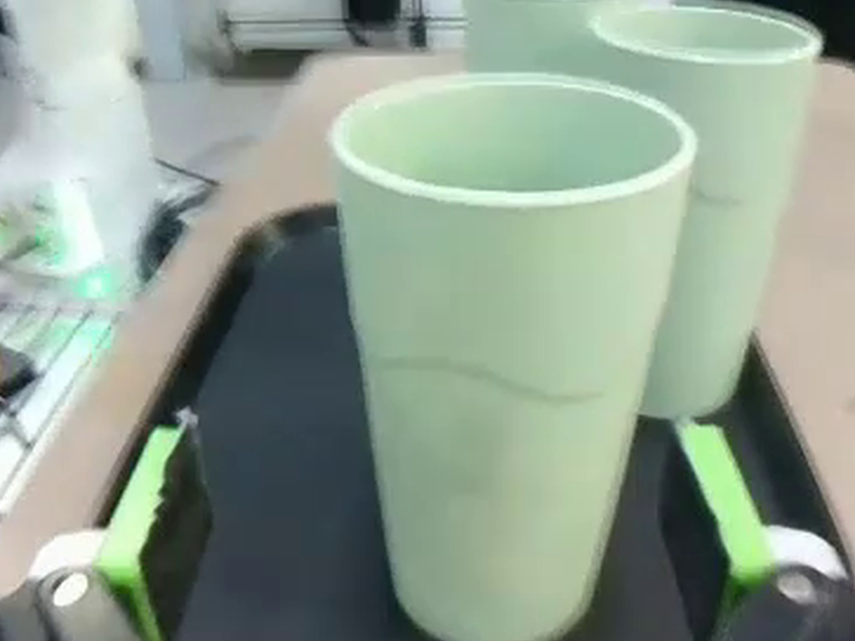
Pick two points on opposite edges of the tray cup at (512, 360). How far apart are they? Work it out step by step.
Real size ≈ 7.1 cm
Endpoints: (364, 377), (652, 345)
Size in the image = √((652 − 364)² + (377 − 345)²) = 290 px
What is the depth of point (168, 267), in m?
0.471
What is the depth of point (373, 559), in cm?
27.7
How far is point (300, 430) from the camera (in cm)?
34.2
